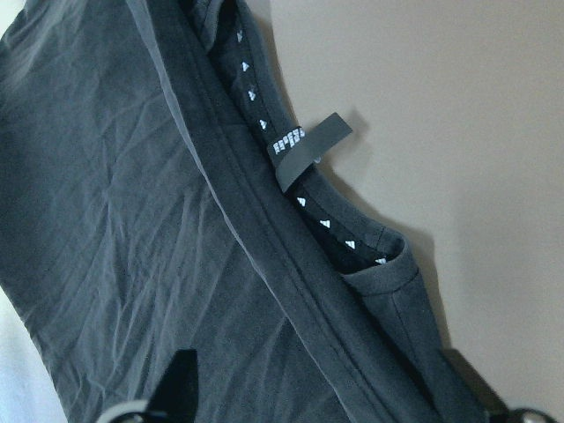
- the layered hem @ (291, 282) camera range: 8.6in
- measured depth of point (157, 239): 12.1in
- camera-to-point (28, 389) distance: 14.9in
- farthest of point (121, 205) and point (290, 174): point (121, 205)
